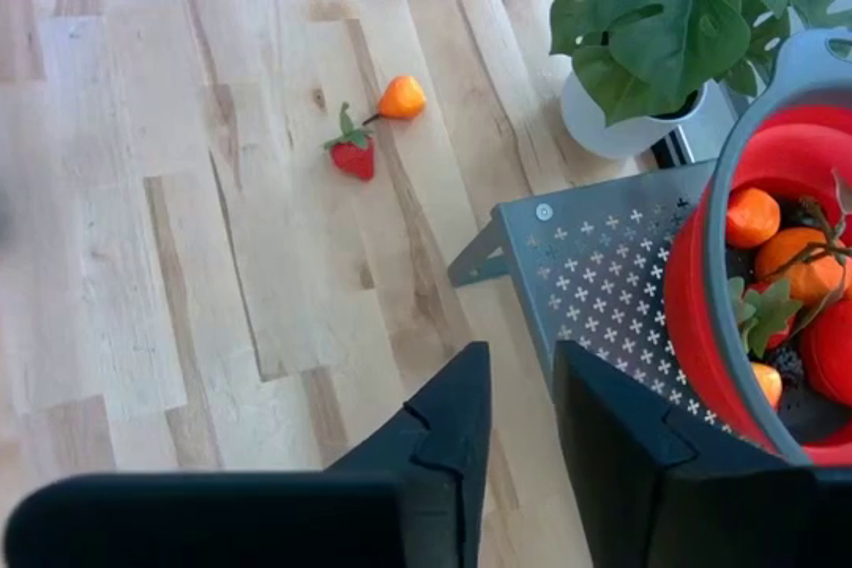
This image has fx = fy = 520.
Query: how far forward must the claw go to be level with the perforated metal stand @ column 597, row 275
Result: 154 mm
Query: What is the remaining forward travel for the fingers to reach the orange ball @ column 403, row 98?
Result: 314 mm
Query: Lateral offset, tool tip to the red bowl @ column 723, row 338?
Result: right by 75 mm
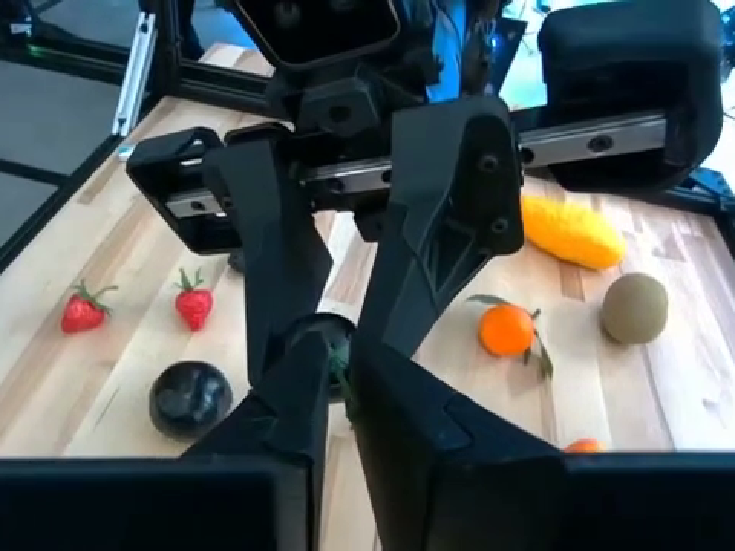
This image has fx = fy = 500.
Query: how far forward must the claw go to be level with the small orange @ column 510, row 326
Result: 283 mm
Query: Lateral offset, tool tip to the small orange @ column 510, row 326?
Result: right by 166 mm
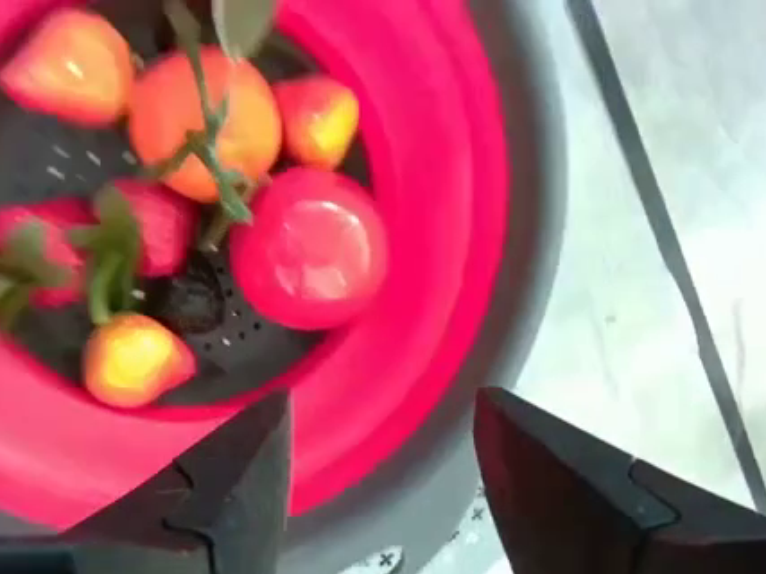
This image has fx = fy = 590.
Query: how far forward must the claw go to be level with the pink-red bowl @ column 452, row 162
Result: 103 mm
Query: Lateral offset, tool tip to the orange ball @ column 182, row 110?
Result: left by 56 mm
